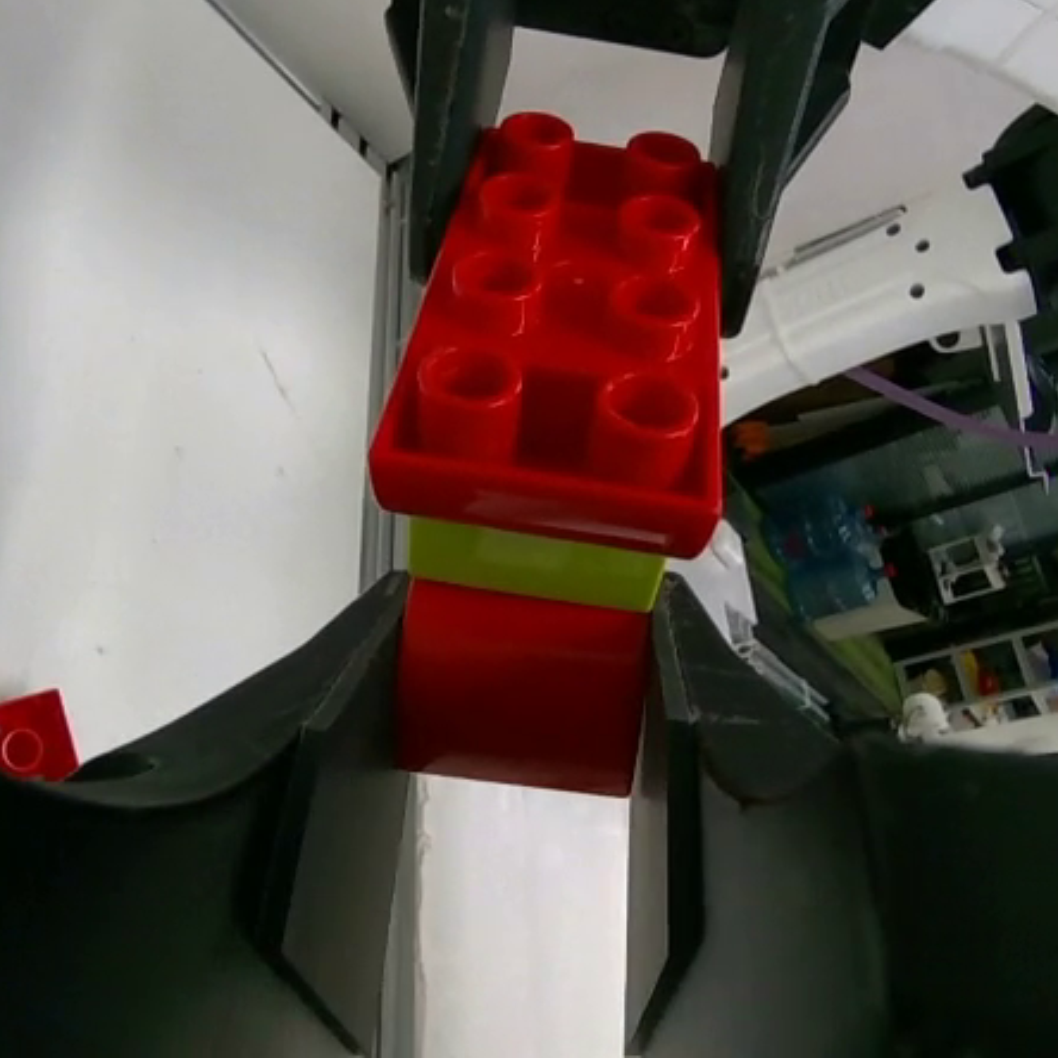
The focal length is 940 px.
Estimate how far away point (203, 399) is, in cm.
43.5
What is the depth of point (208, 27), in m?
0.538
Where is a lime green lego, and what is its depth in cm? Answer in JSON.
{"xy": [449, 551], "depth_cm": 10.9}
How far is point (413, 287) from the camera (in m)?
0.647
